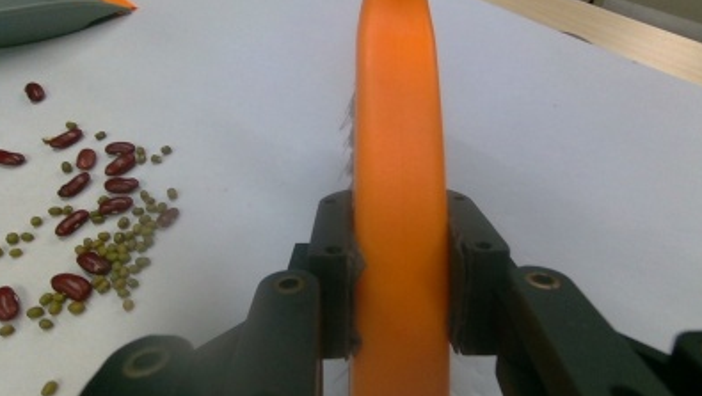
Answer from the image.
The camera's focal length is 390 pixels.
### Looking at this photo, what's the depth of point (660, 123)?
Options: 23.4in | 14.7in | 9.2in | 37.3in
9.2in

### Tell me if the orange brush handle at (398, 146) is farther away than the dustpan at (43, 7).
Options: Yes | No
No

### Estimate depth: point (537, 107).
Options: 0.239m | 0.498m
0.239m

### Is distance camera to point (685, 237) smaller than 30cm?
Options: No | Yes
Yes

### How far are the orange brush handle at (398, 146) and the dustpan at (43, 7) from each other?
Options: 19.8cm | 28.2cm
28.2cm

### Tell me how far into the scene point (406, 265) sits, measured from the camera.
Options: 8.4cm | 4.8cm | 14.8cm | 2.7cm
8.4cm

